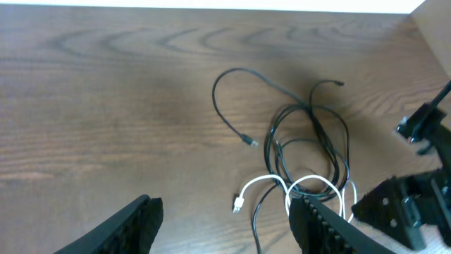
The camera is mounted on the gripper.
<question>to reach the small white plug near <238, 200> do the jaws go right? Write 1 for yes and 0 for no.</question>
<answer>1</answer>
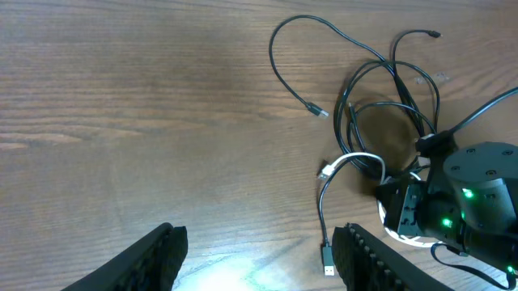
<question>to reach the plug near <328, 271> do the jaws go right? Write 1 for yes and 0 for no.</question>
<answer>1</answer>
